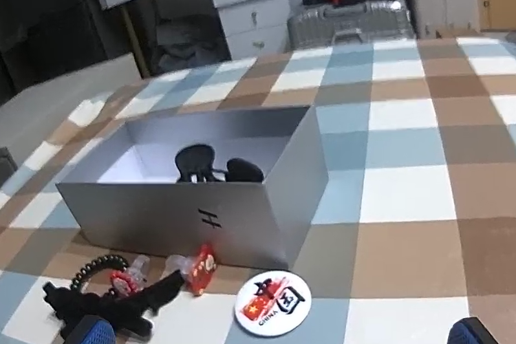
Can you measure the round white badge at 273,301 to the grey box at 123,196, in centimeters? Digits only.
12.2
Where along the depth axis is the round white badge at 273,301, counting from the camera, in centimeters? Digits only.
21.3
Does a 2 cm opening suffice to grasp the round white badge at 273,301 across its width?
No
Looking at this photo, what's the depth of the grey box at 123,196, in centimeters? Digits only.
24.9
